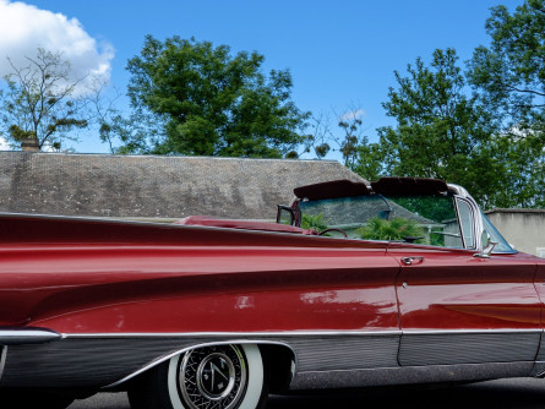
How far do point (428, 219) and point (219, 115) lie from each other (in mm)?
40891

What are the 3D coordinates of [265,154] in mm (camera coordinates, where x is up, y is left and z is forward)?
(2398, 367, 44696)

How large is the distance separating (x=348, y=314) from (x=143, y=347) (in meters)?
1.15

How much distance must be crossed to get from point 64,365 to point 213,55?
4425 centimetres

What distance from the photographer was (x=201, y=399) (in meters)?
4.14

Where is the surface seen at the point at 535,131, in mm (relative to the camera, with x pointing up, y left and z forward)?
(3398, -12225, 43837)

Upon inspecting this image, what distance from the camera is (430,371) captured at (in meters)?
4.94

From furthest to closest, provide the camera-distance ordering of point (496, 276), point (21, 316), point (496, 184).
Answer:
point (496, 184), point (496, 276), point (21, 316)

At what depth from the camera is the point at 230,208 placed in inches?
1416

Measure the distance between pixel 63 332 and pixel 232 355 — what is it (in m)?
0.89

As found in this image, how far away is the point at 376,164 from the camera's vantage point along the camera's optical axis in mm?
41315

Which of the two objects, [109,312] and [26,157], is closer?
[109,312]

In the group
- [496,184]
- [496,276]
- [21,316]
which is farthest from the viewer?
[496,184]

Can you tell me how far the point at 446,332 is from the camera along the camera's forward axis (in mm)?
4976

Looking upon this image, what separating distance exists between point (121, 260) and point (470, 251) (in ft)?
7.60

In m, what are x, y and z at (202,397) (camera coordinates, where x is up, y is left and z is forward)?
(-0.86, 0.31, 4.14)

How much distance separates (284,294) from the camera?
4298 mm

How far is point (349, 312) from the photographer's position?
14.9 feet

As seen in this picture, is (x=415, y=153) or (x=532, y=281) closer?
(x=532, y=281)

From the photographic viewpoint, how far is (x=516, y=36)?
44.3m

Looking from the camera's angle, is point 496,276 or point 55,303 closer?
point 55,303

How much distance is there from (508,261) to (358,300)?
127 centimetres

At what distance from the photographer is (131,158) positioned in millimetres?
37882
